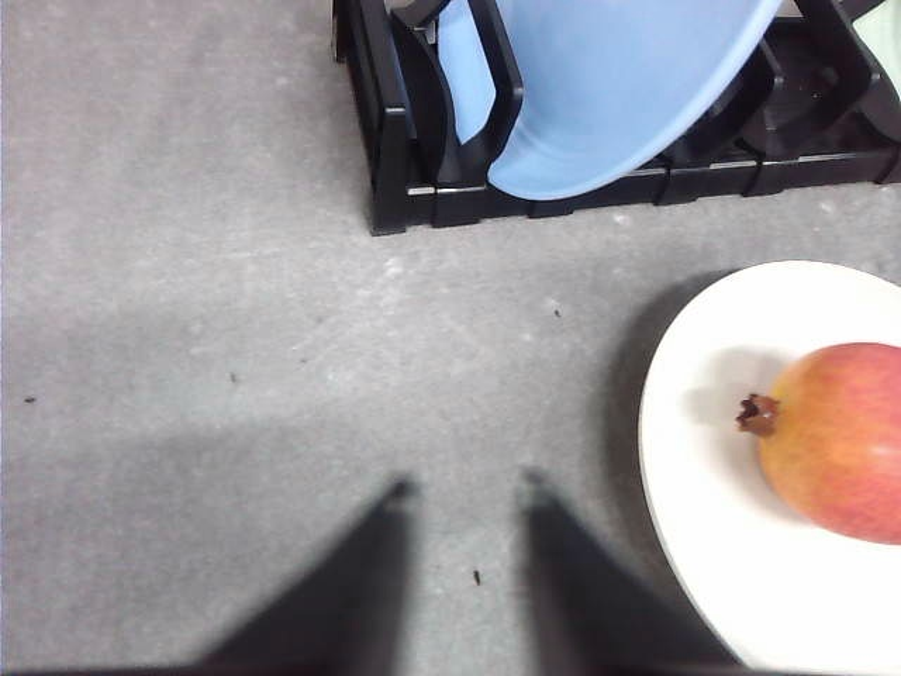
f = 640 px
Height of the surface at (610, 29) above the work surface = 7.9 cm
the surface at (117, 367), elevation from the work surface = 0.0 cm
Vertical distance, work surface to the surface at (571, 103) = 5.1 cm
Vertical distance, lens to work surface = 25.8 cm
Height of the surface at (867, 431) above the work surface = 7.0 cm
